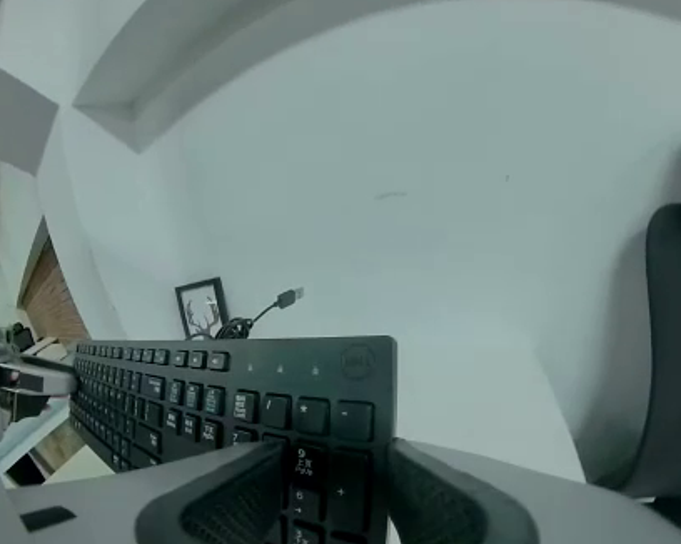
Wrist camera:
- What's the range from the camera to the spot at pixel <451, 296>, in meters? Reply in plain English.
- The spot at pixel <451, 296> is at a depth of 0.399 meters.
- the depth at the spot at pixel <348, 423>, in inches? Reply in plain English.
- The range from the camera to the spot at pixel <348, 423> is 3.6 inches.
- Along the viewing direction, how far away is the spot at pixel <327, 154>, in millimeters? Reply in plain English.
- From the lens, the spot at pixel <327, 154> is about 405 millimeters away.
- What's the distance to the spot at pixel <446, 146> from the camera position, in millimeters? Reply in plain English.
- The z-distance from the camera to the spot at pixel <446, 146> is 342 millimeters.
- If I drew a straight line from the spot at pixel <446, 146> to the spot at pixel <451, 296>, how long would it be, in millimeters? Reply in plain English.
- The distance of the spot at pixel <446, 146> from the spot at pixel <451, 296> is about 233 millimeters.
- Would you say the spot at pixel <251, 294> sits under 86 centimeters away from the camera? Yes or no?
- Yes
